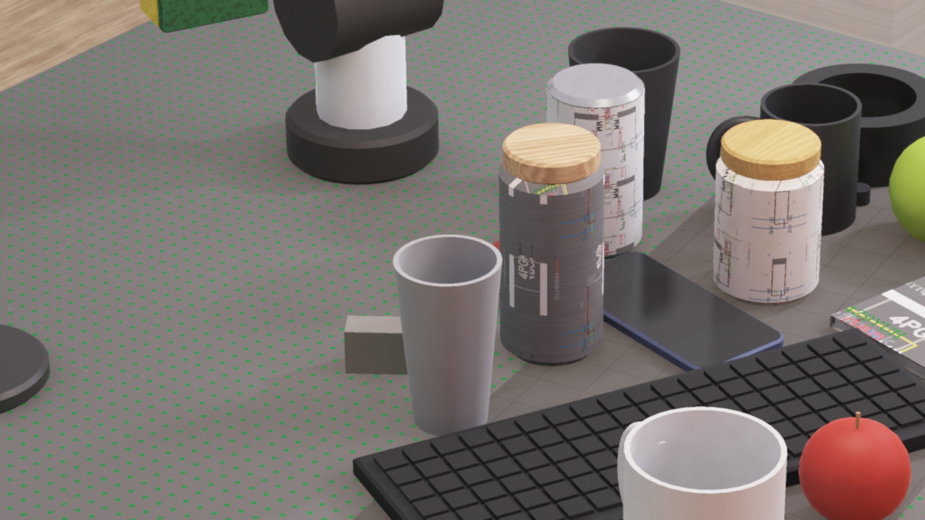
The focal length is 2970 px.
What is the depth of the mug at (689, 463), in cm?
161.8
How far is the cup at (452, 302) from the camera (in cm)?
183.7
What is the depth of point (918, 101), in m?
2.144
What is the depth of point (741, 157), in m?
1.934
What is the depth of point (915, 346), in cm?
191.0
